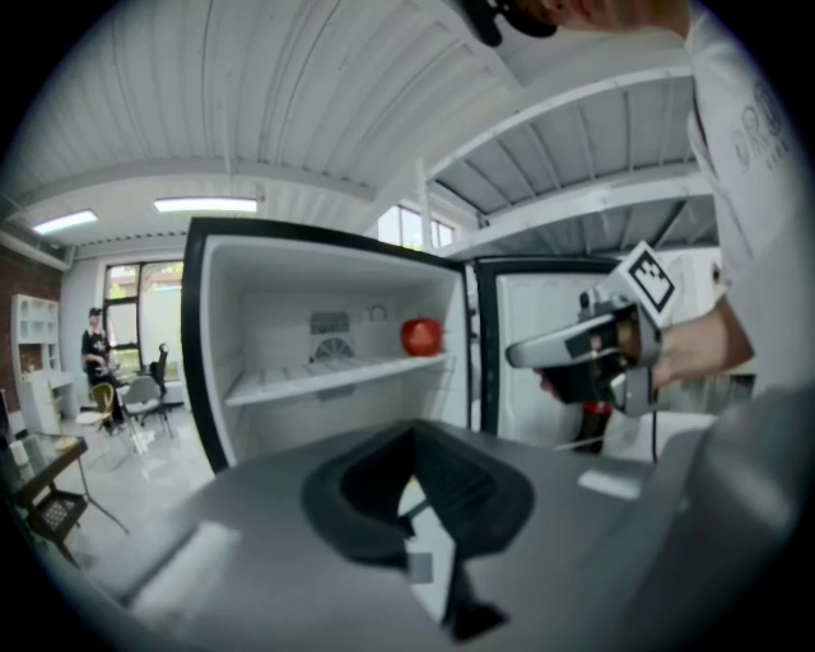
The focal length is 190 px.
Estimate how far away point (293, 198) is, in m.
2.030
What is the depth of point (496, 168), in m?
0.725
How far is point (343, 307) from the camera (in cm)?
41.7
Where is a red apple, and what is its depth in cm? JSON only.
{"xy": [422, 336], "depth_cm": 32.7}
